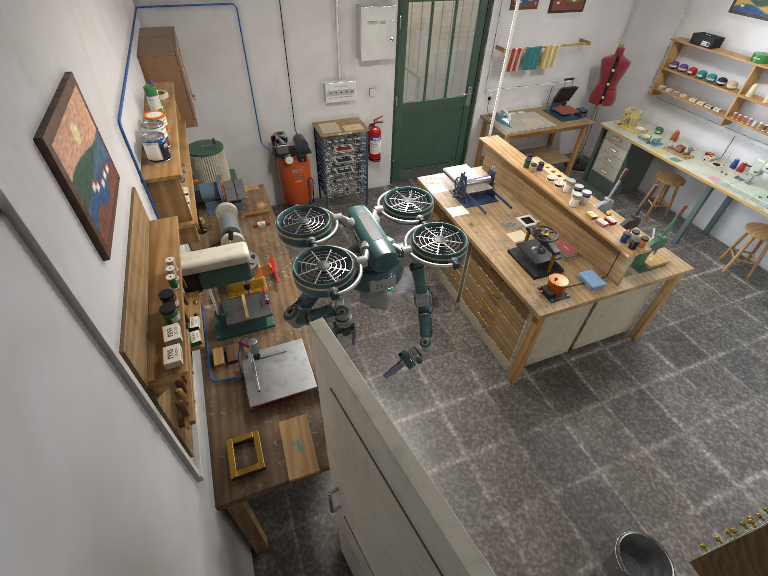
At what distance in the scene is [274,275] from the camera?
9.299 ft

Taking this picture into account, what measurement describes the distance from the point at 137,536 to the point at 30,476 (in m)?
0.427

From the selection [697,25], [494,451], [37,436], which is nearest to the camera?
[37,436]

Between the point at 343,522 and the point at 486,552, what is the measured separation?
3.633 ft

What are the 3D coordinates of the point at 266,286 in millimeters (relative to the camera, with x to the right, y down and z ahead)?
(-781, -10, 2737)

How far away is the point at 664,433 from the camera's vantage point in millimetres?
3005

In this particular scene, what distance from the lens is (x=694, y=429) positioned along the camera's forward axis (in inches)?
119.50

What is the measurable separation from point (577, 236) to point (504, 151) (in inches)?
41.70

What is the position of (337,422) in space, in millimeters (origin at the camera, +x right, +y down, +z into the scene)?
(-126, 364, 1112)

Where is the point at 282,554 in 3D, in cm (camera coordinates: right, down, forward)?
(-58.8, 154.5, 238.5)

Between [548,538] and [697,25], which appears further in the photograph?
[697,25]

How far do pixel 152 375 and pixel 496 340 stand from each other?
8.762ft

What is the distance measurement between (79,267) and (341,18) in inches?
154.29

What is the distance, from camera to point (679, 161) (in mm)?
4464

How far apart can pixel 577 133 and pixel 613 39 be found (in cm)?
122.0

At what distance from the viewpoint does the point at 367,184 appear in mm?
4880

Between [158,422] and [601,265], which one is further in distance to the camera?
[601,265]

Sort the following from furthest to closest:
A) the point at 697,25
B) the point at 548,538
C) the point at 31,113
the point at 697,25, the point at 548,538, the point at 31,113

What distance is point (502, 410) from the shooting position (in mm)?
3099

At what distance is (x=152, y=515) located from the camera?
106.9 centimetres

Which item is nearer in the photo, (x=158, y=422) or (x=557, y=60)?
(x=158, y=422)

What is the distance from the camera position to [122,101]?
189.2 cm

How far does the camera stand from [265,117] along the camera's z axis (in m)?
4.304
